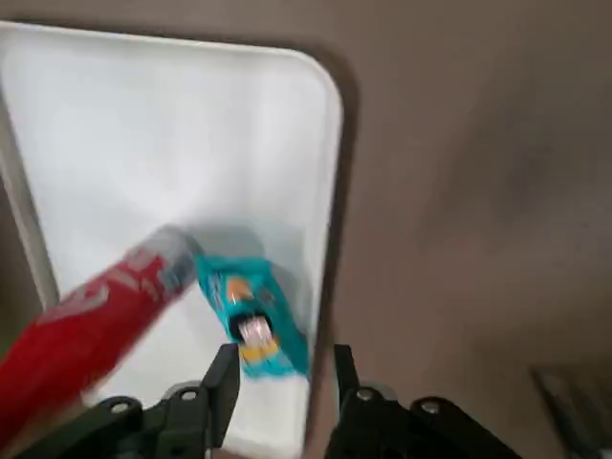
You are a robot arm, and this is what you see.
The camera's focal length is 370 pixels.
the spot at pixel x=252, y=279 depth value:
0.25 m
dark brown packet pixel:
not in view
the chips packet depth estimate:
0.25 m
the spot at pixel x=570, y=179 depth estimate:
0.20 m
